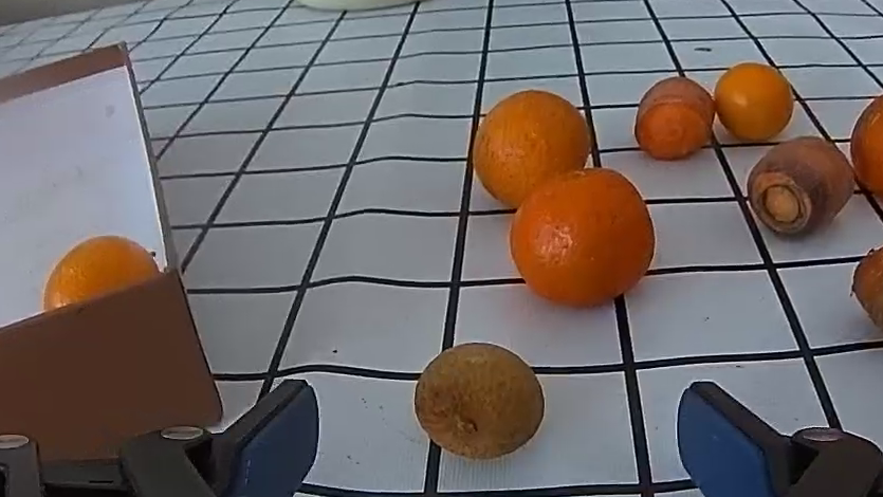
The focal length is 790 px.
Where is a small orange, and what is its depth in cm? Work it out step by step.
Location: (584, 235)
Edges: (514, 261), (649, 216)
Size in pixels = √((649 - 514)² + (261 - 216)²) = 142 px
True size ≈ 3.9 cm
Depth = focal length · true size / size in pixels = 790 · 3.9 / 142 = 21.7 cm
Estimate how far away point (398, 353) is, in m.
0.21
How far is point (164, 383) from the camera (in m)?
0.18
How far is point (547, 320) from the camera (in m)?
0.22
